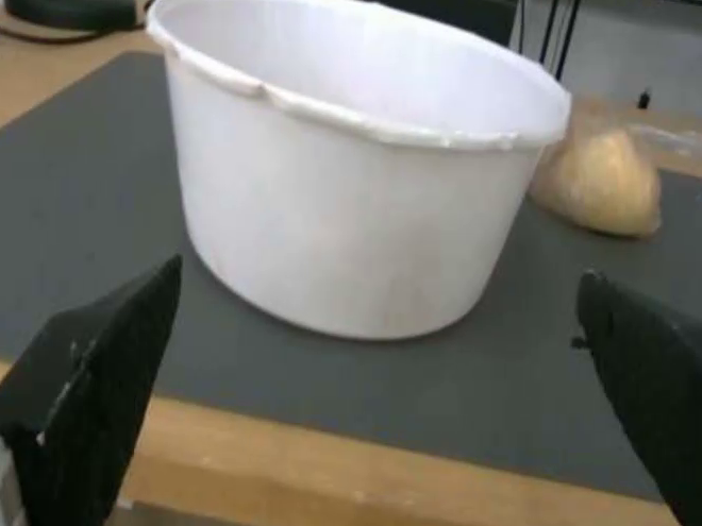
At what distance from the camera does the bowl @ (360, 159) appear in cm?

approx. 20.7cm

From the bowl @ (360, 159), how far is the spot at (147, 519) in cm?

approx. 113.1cm

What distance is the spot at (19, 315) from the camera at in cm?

approx. 23.2cm

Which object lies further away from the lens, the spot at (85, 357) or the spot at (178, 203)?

the spot at (178, 203)

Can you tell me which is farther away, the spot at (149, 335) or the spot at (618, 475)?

the spot at (618, 475)

